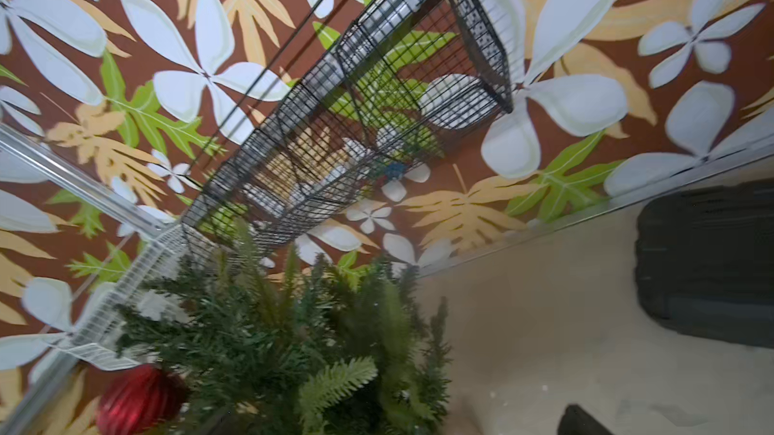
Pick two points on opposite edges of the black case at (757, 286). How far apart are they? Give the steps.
Actual size ≈ 14.5 cm
Edges: (742, 183), (766, 346)
Size in the image = √((766 − 742)² + (346 − 183)²) = 165 px
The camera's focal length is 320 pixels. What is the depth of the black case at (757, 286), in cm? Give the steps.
Depth = focal length × actual size ÷ size in the image = 320 × 14.5 ÷ 165 = 28.1 cm
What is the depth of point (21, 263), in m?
0.614
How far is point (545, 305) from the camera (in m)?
0.465
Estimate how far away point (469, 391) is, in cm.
46.8
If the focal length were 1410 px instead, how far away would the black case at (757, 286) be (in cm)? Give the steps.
Depth = focal length × actual size ÷ size in the image = 1410 × 14.5 ÷ 165 = 123.9 cm
